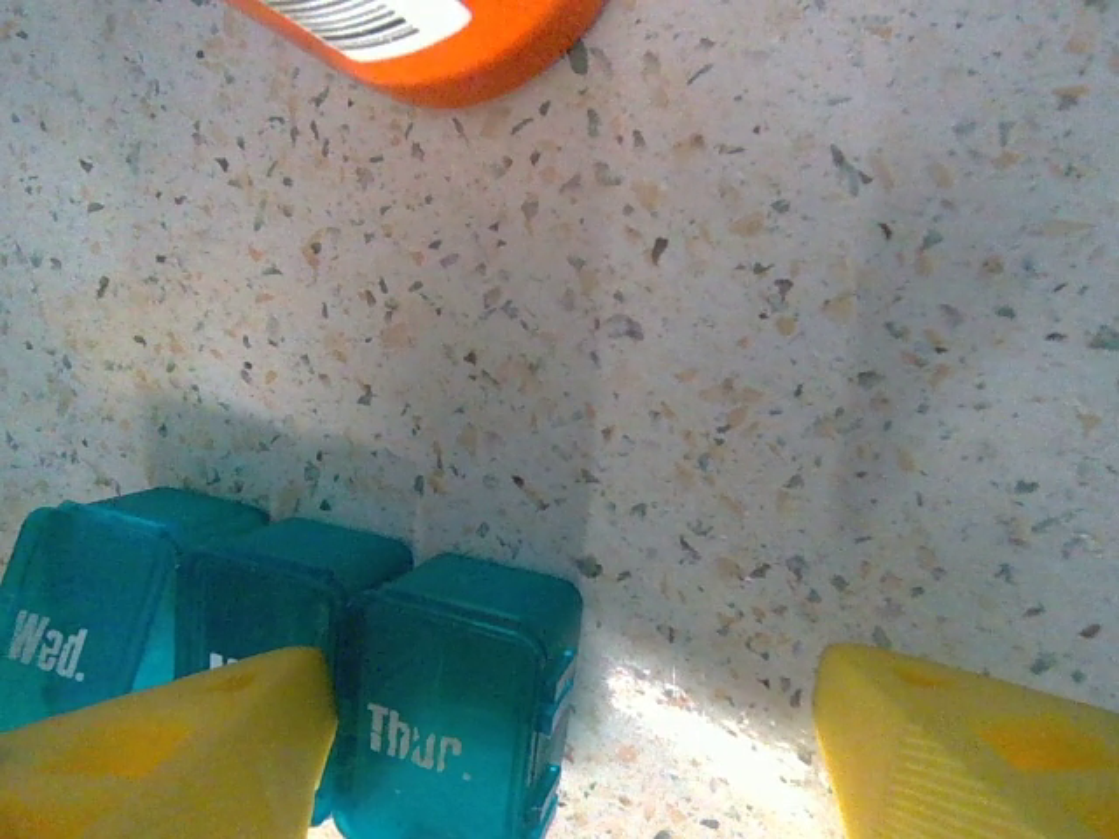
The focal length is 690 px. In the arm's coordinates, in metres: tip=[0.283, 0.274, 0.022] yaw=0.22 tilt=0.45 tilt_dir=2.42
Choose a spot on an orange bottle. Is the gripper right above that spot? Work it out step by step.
Orange bottle: at (420, 35)
Going straight down, the gripper lands at: (572, 680)
Offset right in the picture ≈ -0.014 m
Offset up in the picture ≈ 0.081 m
Picture right, in the arm's axes = (cos(yaw), sin(yaw)) = (cos(0.22), sin(0.22)) = (0.976, 0.218)
Picture up, in the arm's axes = (-sin(yaw), cos(yaw)) = (-0.218, 0.976)
Move = offset right * picture right + offset up * picture up = -0.014 * (0.976, 0.218) + 0.081 * (-0.218, 0.976) = (-0.031, 0.076) m
Target = tip + move = (0.283, 0.274) + (-0.031, 0.076) = (0.252, 0.350) m
Length of the move = sqrt((-0.031)^2 + 0.076^2) = 0.082 m
Lined up (within 0.02 m)? 0.082 >= 0.02, so no
